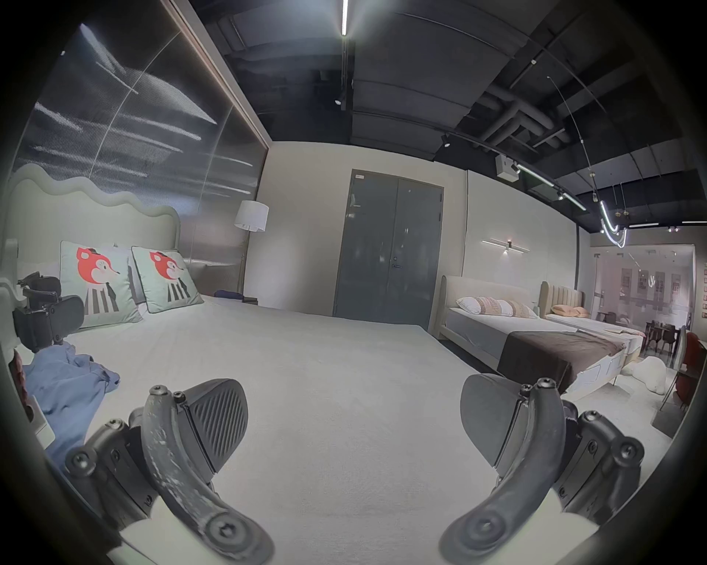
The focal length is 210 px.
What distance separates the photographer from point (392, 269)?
9.584 ft

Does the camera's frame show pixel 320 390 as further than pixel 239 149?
No

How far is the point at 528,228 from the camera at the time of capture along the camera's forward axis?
2.900 m

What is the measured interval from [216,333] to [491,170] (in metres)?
4.319

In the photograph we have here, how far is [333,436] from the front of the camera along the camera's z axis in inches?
13.01

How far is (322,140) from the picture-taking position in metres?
2.741

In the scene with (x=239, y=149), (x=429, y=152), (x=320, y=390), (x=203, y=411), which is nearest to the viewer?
(x=203, y=411)

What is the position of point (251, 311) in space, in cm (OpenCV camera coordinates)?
(-60.6, 16.9, 115.0)

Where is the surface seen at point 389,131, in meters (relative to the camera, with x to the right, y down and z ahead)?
(0.491, -2.069, 2.342)

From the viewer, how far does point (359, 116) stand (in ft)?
6.901

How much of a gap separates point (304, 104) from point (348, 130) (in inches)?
42.79

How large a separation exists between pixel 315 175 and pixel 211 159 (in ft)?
5.087

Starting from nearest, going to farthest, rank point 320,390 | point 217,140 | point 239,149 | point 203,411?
point 203,411
point 320,390
point 217,140
point 239,149

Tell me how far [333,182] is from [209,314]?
2537 millimetres

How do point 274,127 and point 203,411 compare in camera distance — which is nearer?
point 203,411

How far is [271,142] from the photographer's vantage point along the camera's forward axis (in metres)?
2.713

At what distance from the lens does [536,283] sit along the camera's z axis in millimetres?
2948

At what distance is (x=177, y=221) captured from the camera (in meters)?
1.264

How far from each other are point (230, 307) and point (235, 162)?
1957mm

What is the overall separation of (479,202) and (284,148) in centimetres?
326.1

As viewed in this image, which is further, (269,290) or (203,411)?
(269,290)

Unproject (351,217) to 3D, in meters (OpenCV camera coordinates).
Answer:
(-0.020, -0.917, 2.858)

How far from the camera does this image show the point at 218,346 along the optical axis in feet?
1.963
